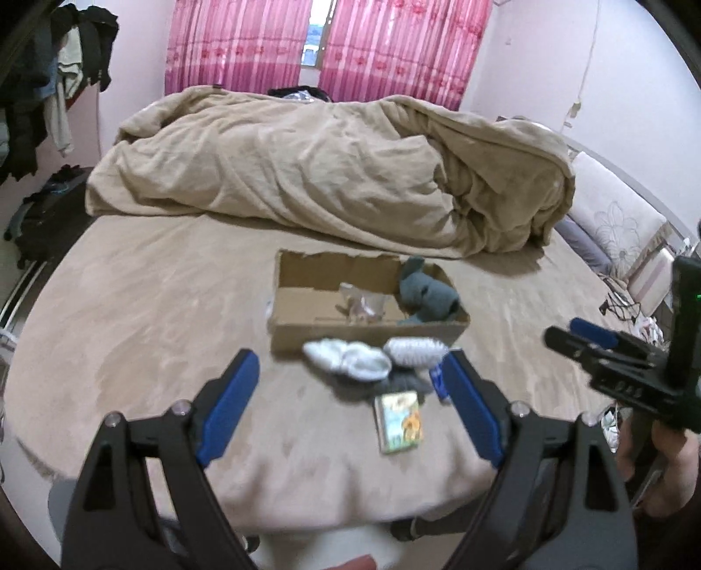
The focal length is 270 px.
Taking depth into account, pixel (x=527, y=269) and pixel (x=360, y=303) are 589 millimeters apart.
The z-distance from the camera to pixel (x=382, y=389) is 273 millimeters.
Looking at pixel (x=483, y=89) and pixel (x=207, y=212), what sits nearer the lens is pixel (x=207, y=212).
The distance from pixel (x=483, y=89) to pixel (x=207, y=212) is 3015 millimeters.
